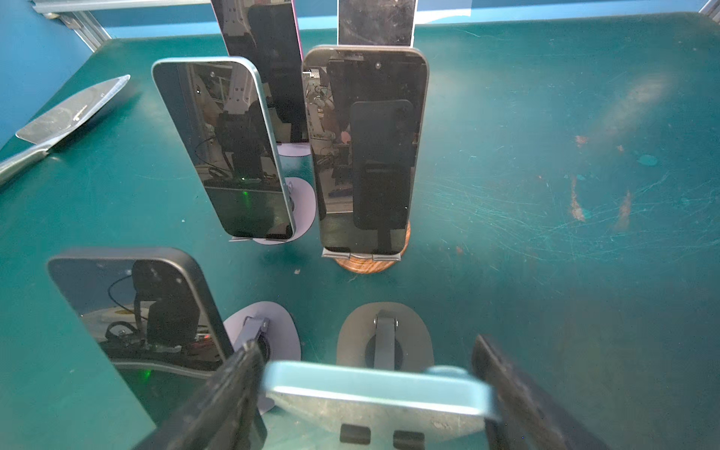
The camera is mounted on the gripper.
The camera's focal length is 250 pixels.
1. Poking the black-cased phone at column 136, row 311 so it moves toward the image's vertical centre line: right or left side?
left
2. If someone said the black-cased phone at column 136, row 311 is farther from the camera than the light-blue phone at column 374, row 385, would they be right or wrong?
right
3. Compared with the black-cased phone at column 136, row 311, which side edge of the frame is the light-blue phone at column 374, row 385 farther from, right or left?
left
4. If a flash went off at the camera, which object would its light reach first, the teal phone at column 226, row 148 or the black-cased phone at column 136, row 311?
the black-cased phone
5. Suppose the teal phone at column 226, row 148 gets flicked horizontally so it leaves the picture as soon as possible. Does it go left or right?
left
